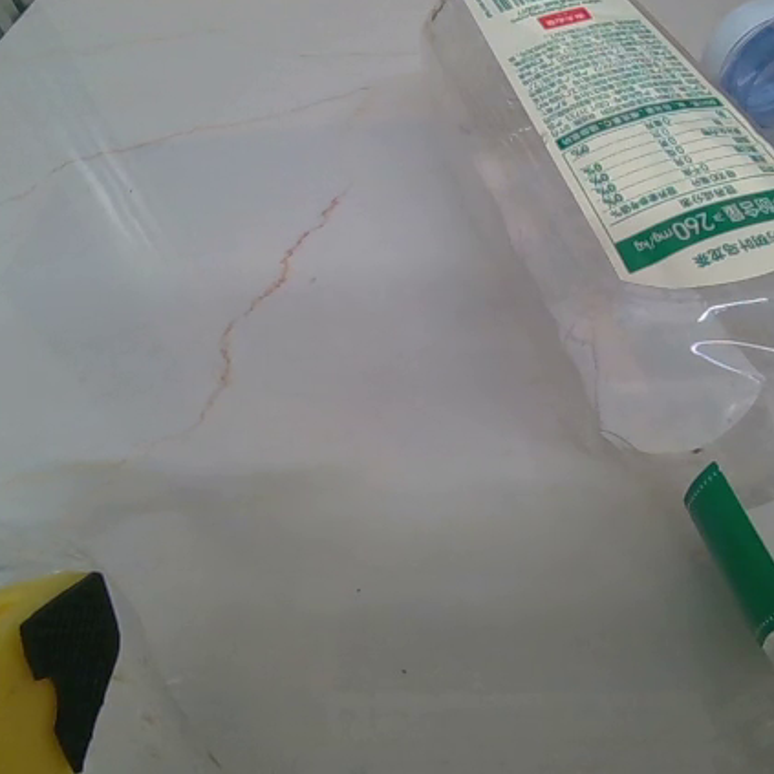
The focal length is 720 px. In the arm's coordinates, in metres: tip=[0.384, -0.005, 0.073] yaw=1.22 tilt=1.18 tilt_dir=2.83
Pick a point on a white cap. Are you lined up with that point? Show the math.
White cap: pixel (745, 19)
Going straight down, the gripper lands at: (502, 723)
Offset right in the image ≈ 0.083 m
Offset up in the image ≈ 0.173 m
Image right, in the arm's axes = (cos(yaw), sin(yaw)) = (cos(1.22), sin(1.22)) = (0.344, 0.939)
Image up, in the arm's axes = (-sin(yaw), cos(yaw)) = (-0.939, 0.344)
Move = offset right × image right + offset up × image up = 0.083 × (0.344, 0.939) + 0.173 × (-0.939, 0.344) = (-0.134, 0.137) m
Target = tip + move = (0.384, -0.005) + (-0.134, 0.137) = (0.250, 0.132) m
Length of the move = √((-0.134)² + 0.137²) = 0.192 m
Lined up (within 0.02 m)? 0.192 ≥ 0.02, so no
